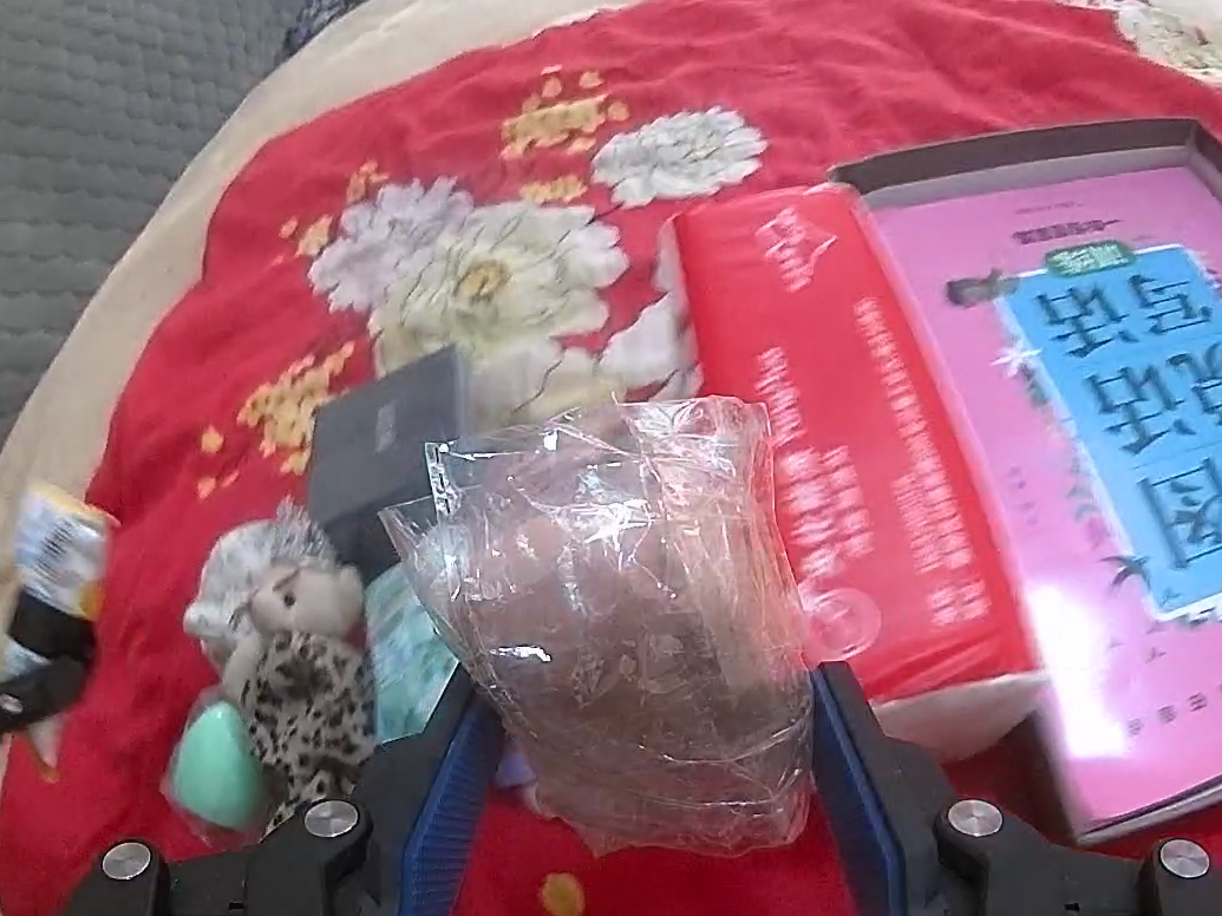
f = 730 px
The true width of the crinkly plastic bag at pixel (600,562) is 0.048 m.
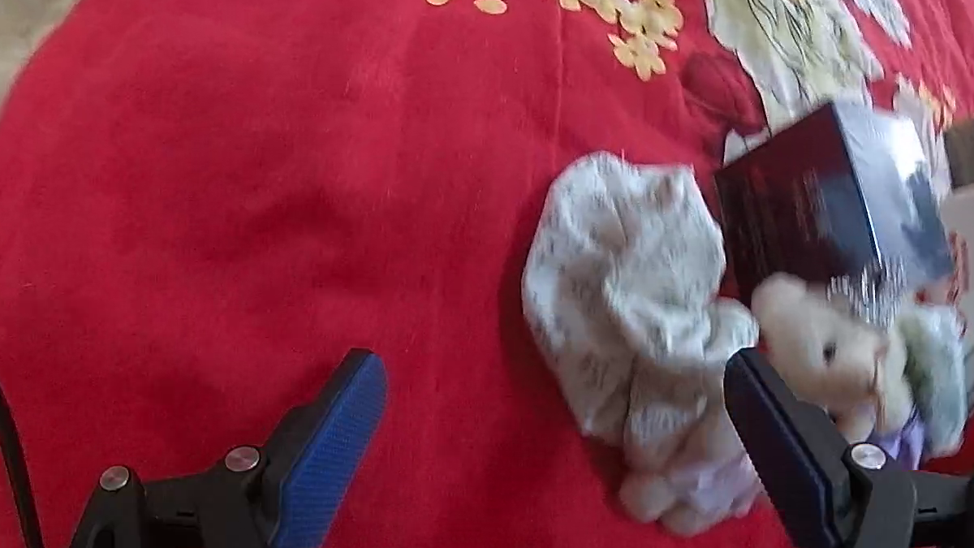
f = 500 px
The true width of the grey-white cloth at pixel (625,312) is 0.059 m.
